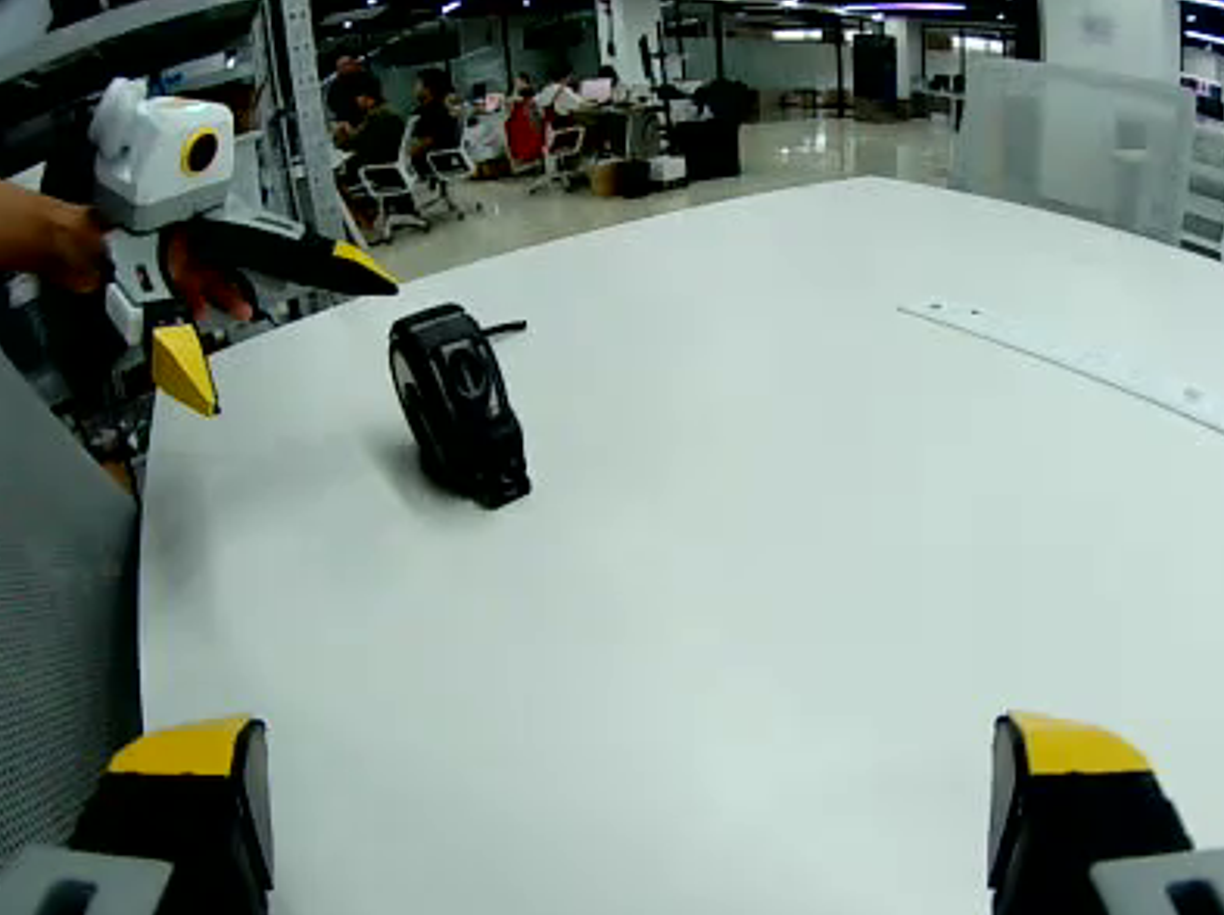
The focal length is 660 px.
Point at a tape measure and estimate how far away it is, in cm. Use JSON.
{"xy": [459, 403], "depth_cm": 31.7}
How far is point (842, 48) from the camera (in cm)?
518.8
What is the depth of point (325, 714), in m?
0.21
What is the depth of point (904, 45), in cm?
517.5
